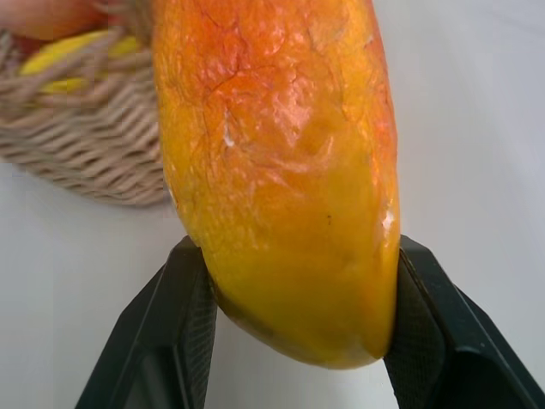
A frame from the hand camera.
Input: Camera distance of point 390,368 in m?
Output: 0.076 metres from the camera.
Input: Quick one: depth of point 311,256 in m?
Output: Approximately 0.061 metres.
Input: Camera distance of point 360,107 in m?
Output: 0.063 metres, roughly.
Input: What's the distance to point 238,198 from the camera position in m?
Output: Estimated at 0.062 metres.
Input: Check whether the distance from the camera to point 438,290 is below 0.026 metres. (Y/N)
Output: N
